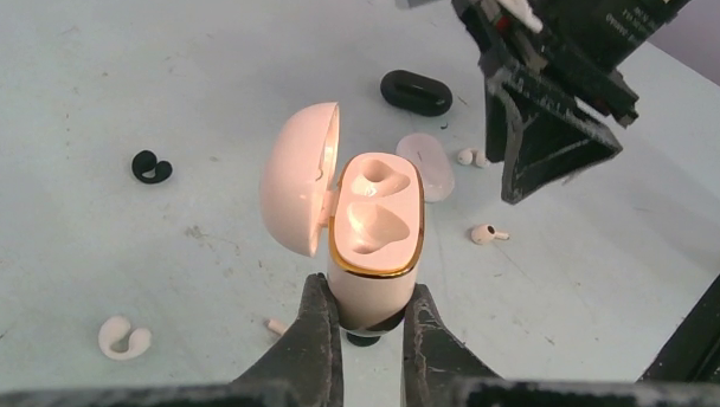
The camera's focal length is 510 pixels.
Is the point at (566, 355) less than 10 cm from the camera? no
